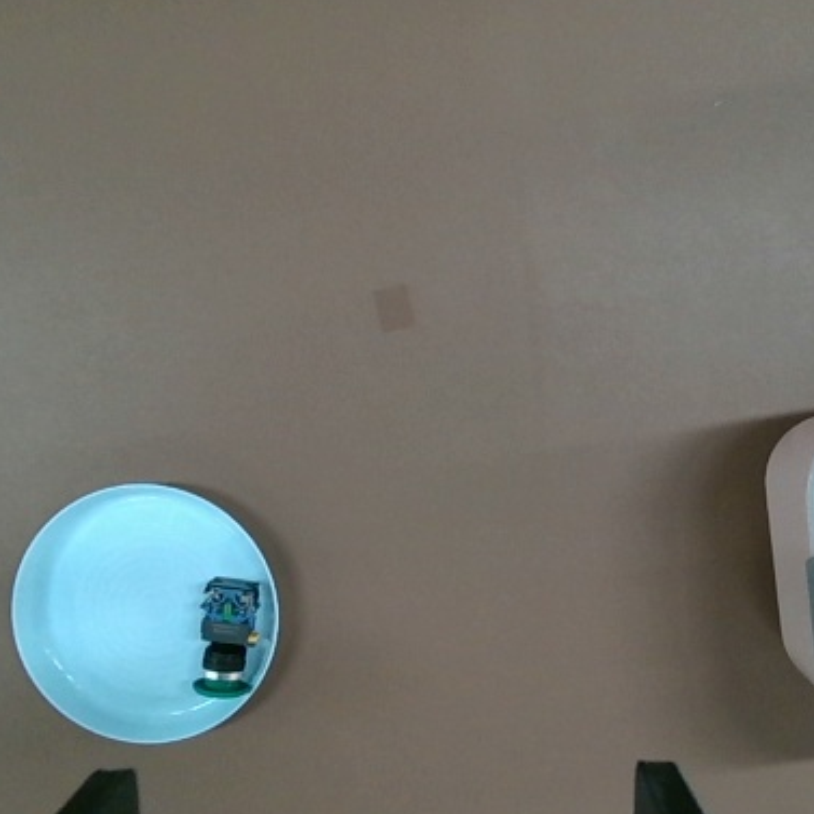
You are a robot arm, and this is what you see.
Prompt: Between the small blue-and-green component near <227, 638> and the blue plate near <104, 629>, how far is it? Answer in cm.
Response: Just about 10.0 cm.

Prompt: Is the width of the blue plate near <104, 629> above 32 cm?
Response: No

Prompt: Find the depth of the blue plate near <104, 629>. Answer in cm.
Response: About 59.9 cm.

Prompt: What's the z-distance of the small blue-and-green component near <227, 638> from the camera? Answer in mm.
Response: Maybe 572 mm.

